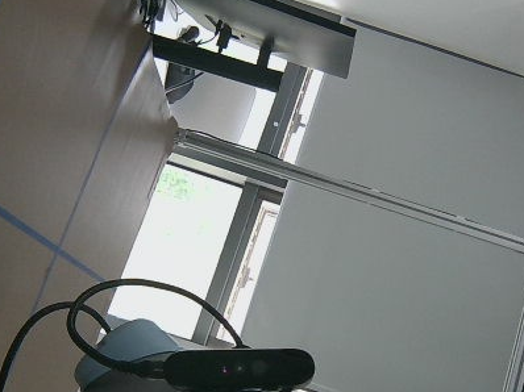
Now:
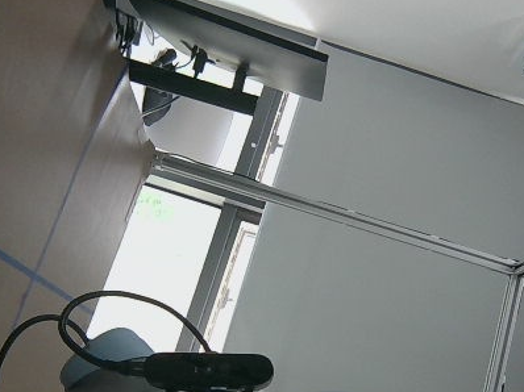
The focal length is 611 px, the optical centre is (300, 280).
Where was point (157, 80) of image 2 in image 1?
[180, 56]
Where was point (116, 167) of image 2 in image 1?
[139, 144]
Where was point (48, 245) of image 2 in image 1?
[71, 220]
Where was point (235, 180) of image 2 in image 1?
[257, 158]
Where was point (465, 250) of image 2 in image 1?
[490, 232]
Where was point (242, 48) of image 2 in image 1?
[268, 22]
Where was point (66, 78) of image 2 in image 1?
[90, 51]
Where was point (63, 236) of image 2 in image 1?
[87, 212]
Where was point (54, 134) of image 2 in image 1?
[78, 109]
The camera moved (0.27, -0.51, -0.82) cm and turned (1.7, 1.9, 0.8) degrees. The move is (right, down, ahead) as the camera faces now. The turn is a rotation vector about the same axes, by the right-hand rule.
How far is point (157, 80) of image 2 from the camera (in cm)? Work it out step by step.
In image 1: (180, 56)
Lens distortion: small
With the camera's turn undone = (180, 56) rotated by (-1.7, -1.9, -0.8) degrees = (157, 77)
Disparity in y = 77 - 80 = -3 px, too small to triangulate
Estimated depth: about 116.8 cm
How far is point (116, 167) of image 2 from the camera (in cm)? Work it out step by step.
In image 1: (139, 144)
Lens distortion: small
With the camera's turn undone = (139, 144) rotated by (-1.7, -1.9, -0.8) degrees = (116, 164)
Disparity in y = 164 - 167 = -3 px, too small to triangulate
Estimated depth: about 120.2 cm
